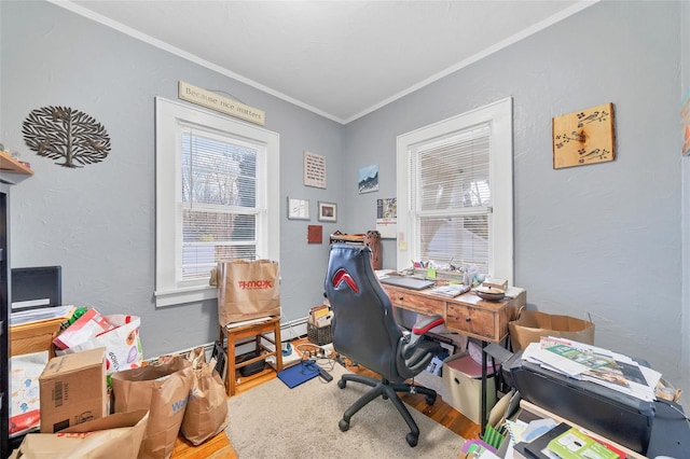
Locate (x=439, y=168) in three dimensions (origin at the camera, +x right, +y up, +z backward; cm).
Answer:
(93, 60, -242)

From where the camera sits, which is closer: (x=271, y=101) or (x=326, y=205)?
(x=271, y=101)

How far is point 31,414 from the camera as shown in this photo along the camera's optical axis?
1227 millimetres

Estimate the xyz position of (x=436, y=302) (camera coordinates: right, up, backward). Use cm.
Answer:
(65, -52, -174)

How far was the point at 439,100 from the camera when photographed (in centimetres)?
235

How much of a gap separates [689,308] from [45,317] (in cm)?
343

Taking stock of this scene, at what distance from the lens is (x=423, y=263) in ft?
8.02

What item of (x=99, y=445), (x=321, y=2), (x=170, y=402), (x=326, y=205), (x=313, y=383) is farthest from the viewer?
(x=326, y=205)

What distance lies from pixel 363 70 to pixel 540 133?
1565 mm

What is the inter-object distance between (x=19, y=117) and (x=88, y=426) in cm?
183

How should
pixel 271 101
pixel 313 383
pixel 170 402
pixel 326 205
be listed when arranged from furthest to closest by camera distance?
pixel 326 205 → pixel 271 101 → pixel 313 383 → pixel 170 402

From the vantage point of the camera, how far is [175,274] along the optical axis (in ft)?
6.67

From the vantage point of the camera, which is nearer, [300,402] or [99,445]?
[99,445]

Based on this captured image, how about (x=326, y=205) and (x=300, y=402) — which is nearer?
(x=300, y=402)

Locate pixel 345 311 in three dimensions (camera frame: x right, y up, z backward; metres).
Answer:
(0.00, -0.53, -1.57)

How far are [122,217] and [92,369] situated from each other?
1.13 meters

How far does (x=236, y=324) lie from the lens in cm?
197

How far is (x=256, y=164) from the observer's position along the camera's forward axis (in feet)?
8.48

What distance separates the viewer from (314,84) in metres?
2.51

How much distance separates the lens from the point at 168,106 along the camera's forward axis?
2.00m

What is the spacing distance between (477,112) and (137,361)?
3.10 m

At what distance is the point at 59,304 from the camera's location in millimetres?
1516

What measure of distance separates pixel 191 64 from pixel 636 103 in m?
3.22
